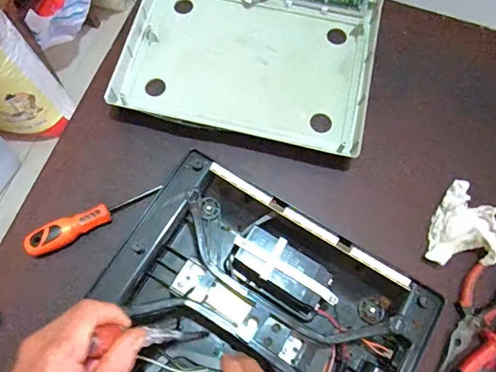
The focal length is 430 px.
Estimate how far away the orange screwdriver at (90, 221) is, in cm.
53.9
